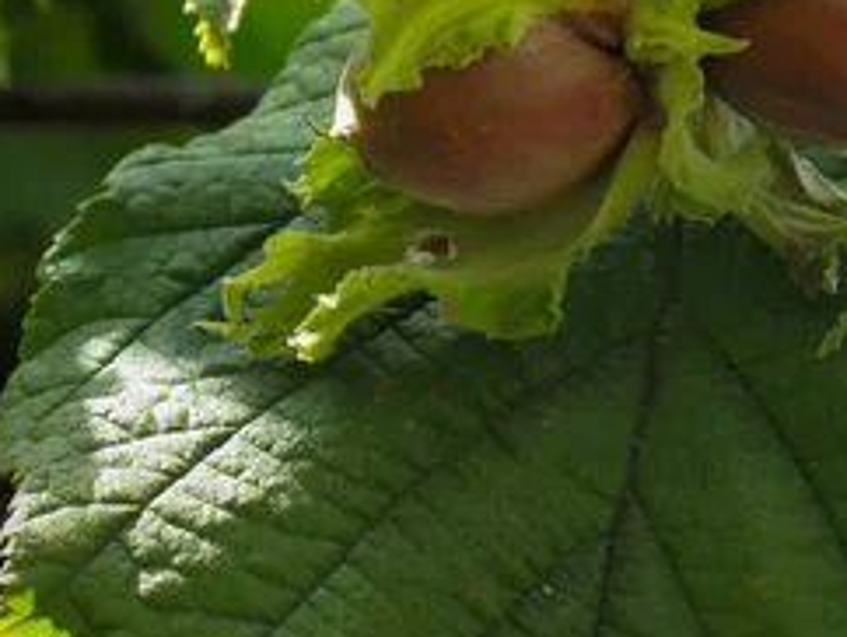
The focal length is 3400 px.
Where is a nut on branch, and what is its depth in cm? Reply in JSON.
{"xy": [502, 120], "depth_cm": 20.7}
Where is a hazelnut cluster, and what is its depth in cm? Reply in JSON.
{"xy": [596, 92], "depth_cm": 21.1}
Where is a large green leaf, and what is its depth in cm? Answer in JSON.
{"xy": [596, 533], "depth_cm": 21.9}
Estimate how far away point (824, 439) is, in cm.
22.4
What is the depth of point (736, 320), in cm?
22.7
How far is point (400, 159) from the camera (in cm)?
20.7
